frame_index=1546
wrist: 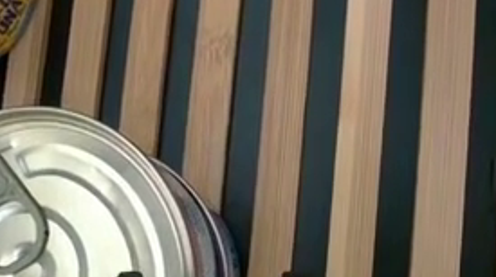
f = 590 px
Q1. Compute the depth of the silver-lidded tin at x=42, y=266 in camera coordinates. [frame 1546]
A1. Approximately 5.5 inches.

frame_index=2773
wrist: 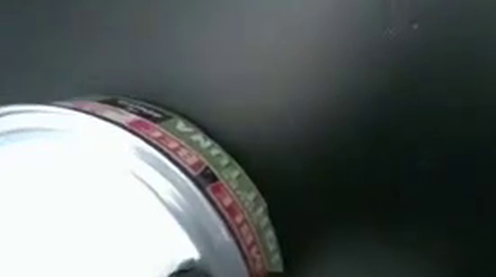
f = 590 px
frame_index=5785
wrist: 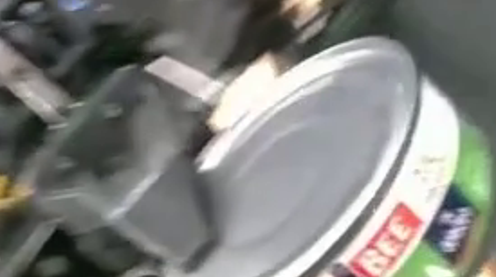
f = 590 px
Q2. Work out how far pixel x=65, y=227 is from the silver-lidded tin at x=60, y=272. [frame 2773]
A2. Approximately 0.4 inches.

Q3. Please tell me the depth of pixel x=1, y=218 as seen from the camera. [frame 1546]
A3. Approximately 5.6 inches.

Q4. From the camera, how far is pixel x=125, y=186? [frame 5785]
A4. Approximately 7.0 inches.

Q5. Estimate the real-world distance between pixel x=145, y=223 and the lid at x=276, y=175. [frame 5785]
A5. Approximately 1.7 inches.

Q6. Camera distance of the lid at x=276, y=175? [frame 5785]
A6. Approximately 7.3 inches.

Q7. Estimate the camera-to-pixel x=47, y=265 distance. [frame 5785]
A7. Approximately 8.7 inches.

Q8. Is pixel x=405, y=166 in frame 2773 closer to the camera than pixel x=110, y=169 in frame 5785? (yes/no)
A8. Yes.

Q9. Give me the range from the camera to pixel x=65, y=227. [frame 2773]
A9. Approximately 4.0 inches.

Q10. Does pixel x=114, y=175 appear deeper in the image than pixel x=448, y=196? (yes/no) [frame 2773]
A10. No.

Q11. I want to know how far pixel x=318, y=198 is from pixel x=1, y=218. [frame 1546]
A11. Approximately 4.4 inches.

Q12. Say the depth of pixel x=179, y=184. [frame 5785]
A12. Approximately 7.0 inches.

